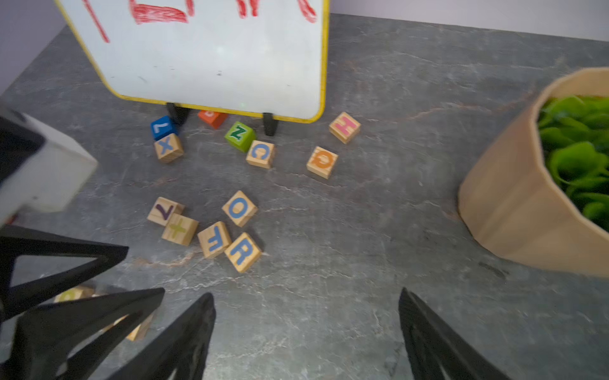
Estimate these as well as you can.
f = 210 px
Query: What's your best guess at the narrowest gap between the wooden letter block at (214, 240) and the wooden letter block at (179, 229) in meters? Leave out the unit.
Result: 0.013
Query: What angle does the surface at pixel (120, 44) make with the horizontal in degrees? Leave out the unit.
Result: 65
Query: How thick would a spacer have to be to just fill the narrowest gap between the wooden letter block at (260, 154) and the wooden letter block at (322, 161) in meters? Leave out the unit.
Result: 0.046
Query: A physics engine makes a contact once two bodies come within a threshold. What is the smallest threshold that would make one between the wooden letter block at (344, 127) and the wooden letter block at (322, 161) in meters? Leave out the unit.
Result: 0.022
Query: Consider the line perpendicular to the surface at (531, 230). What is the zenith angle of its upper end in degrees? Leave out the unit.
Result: 83
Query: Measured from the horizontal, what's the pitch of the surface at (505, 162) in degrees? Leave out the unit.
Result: 86
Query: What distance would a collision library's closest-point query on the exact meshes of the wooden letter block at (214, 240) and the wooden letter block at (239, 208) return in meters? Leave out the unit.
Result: 0.010
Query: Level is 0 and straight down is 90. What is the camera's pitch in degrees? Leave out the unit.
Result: 68
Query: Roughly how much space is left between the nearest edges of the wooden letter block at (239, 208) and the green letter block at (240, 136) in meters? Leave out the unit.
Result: 0.057
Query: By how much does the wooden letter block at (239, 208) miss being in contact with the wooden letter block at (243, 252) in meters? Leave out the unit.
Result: 0.012
